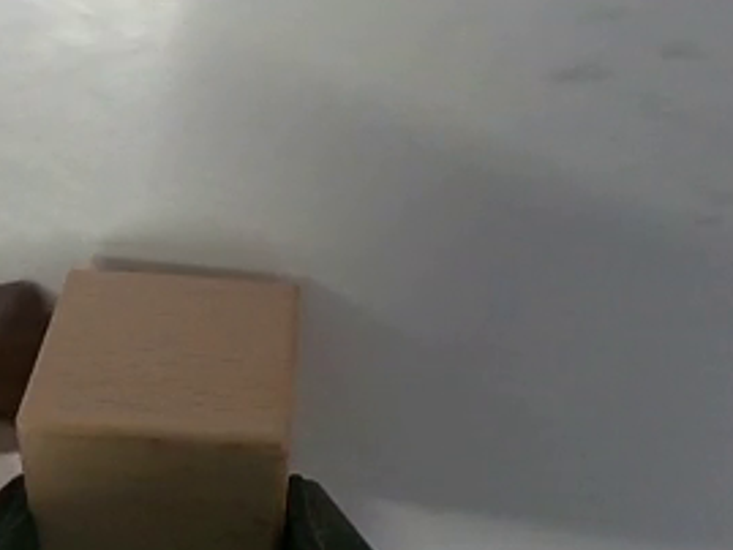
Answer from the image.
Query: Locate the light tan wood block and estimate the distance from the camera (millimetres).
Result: [159, 434], 113 mm
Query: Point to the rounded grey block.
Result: I don't see any rounded grey block in this image.
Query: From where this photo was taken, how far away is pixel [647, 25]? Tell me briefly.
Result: About 120 mm.
